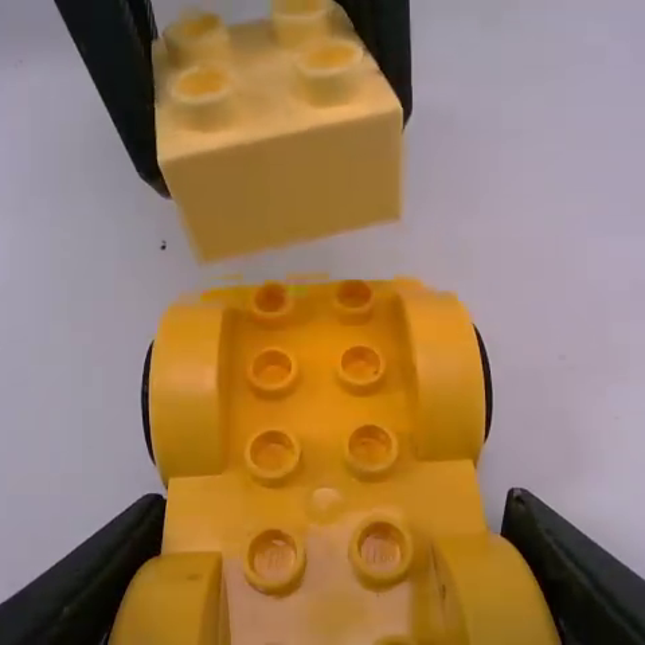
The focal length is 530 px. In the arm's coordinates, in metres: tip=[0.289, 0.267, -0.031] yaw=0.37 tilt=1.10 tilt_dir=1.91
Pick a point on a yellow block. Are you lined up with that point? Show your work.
Yellow block: at (319, 409)
Spot straight below the gripper: (334, 521)
Error right in the picture: about -0.003 m
Error up in the picture: about 0.015 m
Picture right, in the arm's axes = (cos(yaw), sin(yaw)) = (cos(0.37), sin(0.37)) = (0.932, 0.362)
Picture up, in the arm's axes = (-sin(yaw), cos(yaw)) = (-0.362, 0.932)
Move = error right * picture right + error up * picture up = -0.003 * (0.932, 0.362) + 0.015 * (-0.362, 0.932) = (-0.008, 0.013) m
Goal = tip + move = (0.289, 0.267) + (-0.008, 0.013) = (0.281, 0.280) m
Length of the move = sqrt((-0.008)^2 + 0.013^2) = 0.015 m
Lined up (within 0.02 m)? 0.015 < 0.02, so yes
